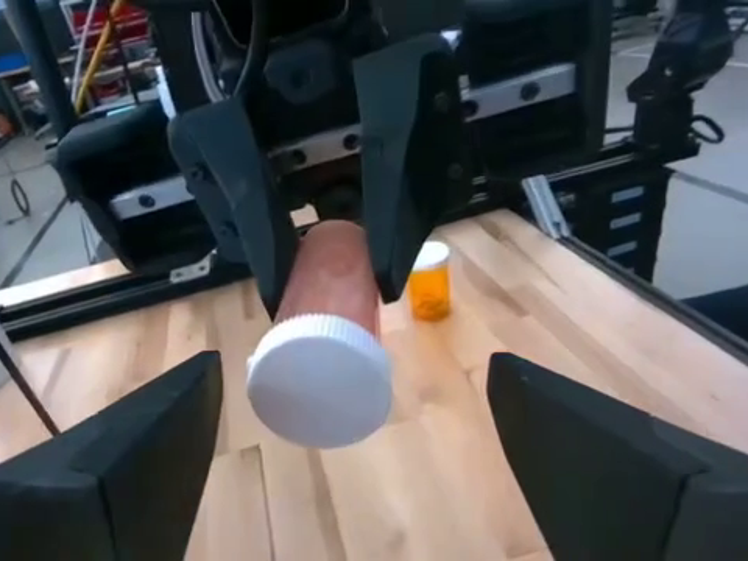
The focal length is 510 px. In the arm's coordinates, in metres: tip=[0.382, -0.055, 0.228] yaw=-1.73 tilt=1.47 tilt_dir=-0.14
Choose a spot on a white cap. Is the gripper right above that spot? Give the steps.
White cap: at (320, 379)
Spot straight below the gripper: (357, 371)
Offset right in the picture ≈ -0.005 m
Offset up in the picture ≈ -0.017 m
Picture right, in the arm's axes = (cos(yaw), sin(yaw)) = (cos(-1.73), sin(-1.73)) = (-0.159, -0.987)
Picture up, in the arm's axes = (-sin(yaw), cos(yaw)) = (0.987, -0.159)
Move = offset right × picture right + offset up × picture up = -0.005 × (-0.159, -0.987) + (-0.017) × (0.987, -0.159) = (-0.016, 0.008) m
Target = tip + move = (0.382, -0.055) + (-0.016, 0.008) = (0.366, -0.047) m
Distance to move = √((-0.016)² + 0.008²) = 0.018 m
Lined up (within 0.02 m)? 0.018 < 0.02, so yes
